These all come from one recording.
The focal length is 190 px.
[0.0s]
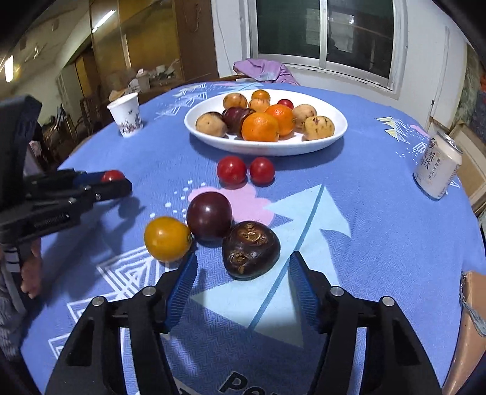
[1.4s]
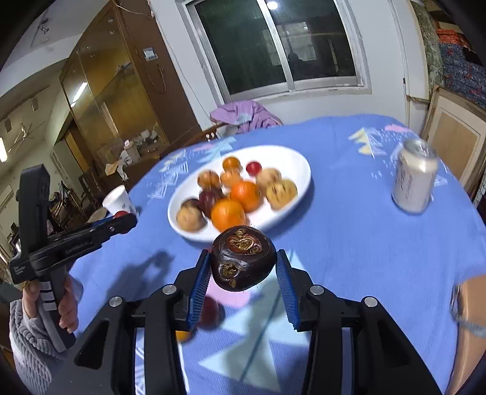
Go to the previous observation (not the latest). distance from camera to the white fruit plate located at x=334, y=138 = 195 millimetres
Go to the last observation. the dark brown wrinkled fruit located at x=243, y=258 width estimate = 40 millimetres
